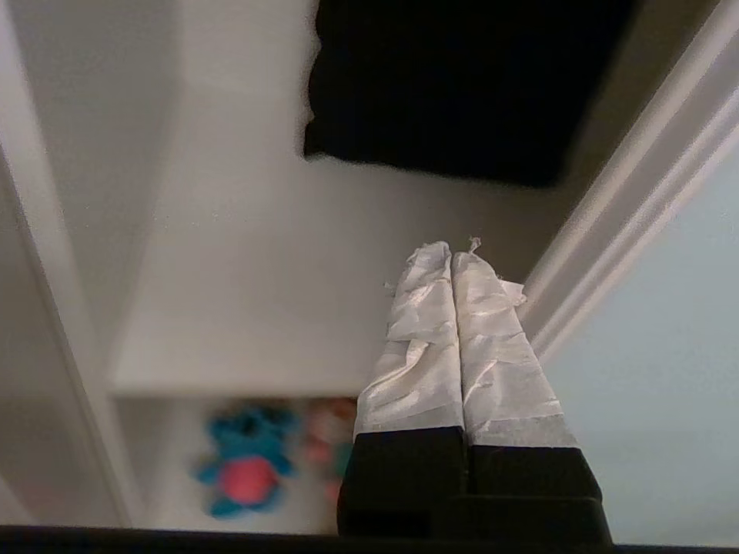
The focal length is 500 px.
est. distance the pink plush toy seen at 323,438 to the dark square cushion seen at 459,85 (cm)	64.9
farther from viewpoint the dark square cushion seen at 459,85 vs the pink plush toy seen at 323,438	pink plush toy
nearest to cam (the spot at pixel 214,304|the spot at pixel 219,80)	spot at pixel 214,304
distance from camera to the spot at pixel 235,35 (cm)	75.2
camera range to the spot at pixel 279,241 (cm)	59.0
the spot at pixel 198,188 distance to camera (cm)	62.4
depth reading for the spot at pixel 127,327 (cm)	46.5
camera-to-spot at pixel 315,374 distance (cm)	47.3
